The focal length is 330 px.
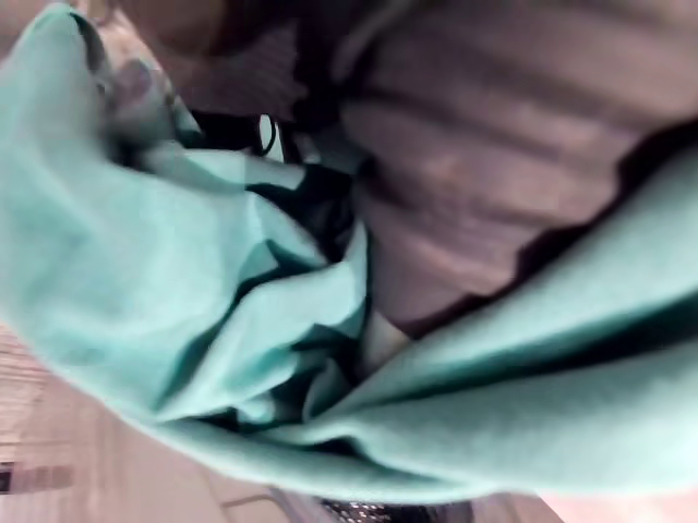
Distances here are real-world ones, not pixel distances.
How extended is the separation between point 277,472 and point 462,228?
5.5 cm

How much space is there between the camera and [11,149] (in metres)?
0.059

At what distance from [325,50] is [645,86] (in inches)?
1.81

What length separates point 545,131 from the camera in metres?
0.037

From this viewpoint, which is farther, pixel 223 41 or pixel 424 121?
pixel 223 41

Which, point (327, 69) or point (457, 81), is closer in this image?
point (457, 81)

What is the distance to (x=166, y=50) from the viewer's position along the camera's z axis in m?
0.073

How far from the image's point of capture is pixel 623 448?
3.6 centimetres

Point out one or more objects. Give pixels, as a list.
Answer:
- cloth (219, 328)

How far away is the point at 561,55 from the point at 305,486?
74 mm

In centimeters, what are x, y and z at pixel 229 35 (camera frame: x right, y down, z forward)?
(-2.6, -4.8, 6.7)

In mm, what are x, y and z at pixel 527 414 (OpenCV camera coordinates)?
(21, 18, 42)

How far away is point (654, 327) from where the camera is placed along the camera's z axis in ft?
0.134

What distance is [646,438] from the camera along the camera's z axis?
3.5 cm

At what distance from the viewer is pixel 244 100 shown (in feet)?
0.241

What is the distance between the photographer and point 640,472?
3.6 cm
